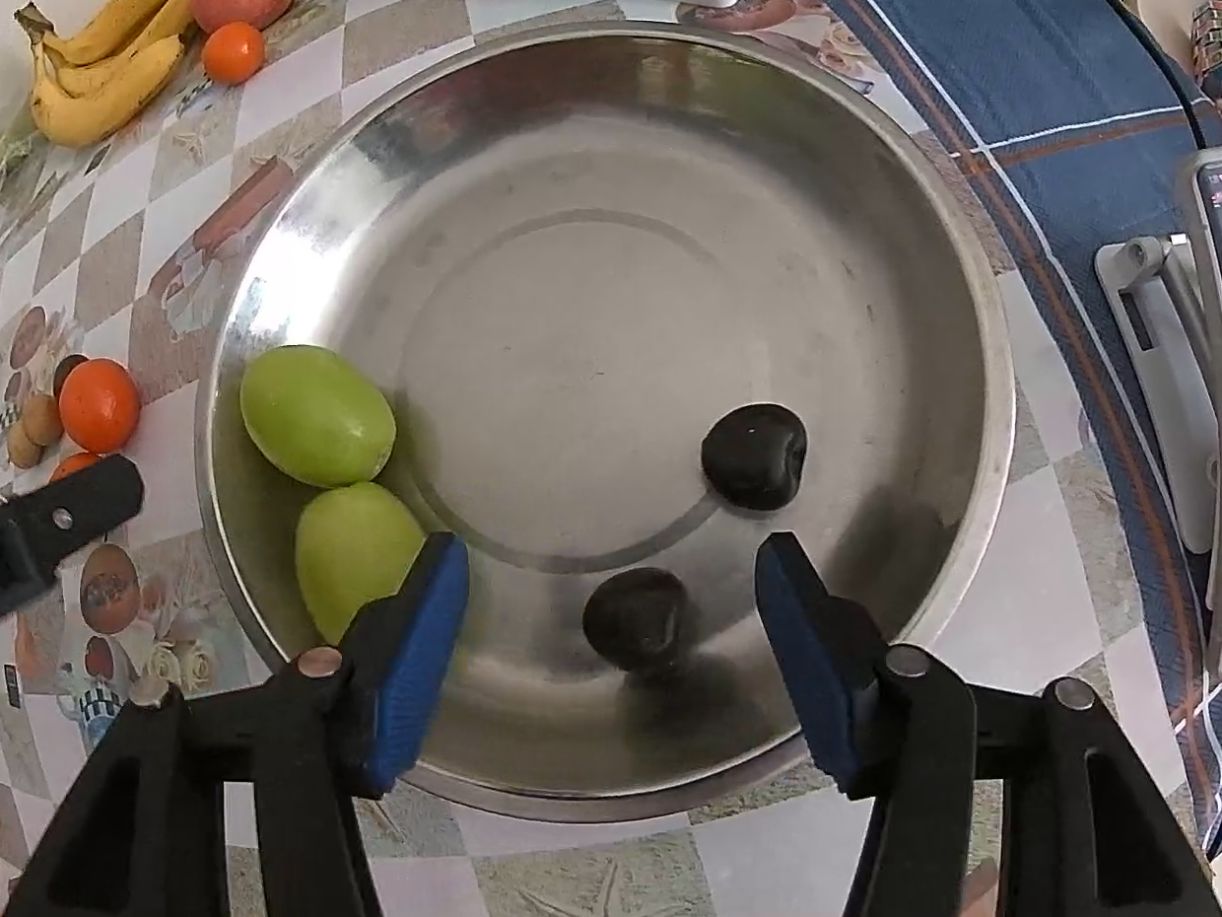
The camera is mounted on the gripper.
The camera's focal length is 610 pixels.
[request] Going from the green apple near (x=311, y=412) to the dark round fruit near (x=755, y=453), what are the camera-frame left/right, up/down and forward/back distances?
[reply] right by 4.6 in / down by 0.4 in / back by 0.4 in
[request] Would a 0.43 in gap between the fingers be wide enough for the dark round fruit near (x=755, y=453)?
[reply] no
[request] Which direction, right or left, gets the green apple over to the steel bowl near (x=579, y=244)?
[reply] right
